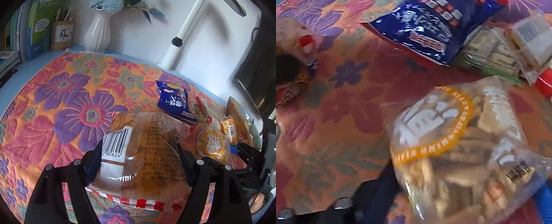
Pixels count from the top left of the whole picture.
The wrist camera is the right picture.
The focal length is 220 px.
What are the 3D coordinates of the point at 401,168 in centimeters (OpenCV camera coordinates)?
(-0.6, 2.5, 9.5)

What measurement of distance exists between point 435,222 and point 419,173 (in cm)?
2.2

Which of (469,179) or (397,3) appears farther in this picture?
(397,3)

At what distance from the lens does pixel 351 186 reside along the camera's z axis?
0.124 meters

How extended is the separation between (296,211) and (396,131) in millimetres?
91

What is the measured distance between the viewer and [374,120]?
149 mm

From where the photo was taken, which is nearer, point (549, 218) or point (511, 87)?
point (549, 218)

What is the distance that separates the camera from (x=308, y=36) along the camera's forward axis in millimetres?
132

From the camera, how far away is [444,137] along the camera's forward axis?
93 millimetres

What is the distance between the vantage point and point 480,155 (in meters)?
0.087

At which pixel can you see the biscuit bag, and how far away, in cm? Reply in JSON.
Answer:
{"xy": [461, 160], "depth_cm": 8.7}

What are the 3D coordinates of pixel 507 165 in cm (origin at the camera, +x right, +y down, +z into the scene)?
(3.9, 2.3, 8.4)

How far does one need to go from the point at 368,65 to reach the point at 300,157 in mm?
94

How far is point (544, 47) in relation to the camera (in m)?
0.136

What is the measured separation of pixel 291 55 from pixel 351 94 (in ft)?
0.187

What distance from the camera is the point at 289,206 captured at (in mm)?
119

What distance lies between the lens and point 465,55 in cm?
15.4

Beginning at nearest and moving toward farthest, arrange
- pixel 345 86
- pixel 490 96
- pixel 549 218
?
pixel 549 218 → pixel 490 96 → pixel 345 86
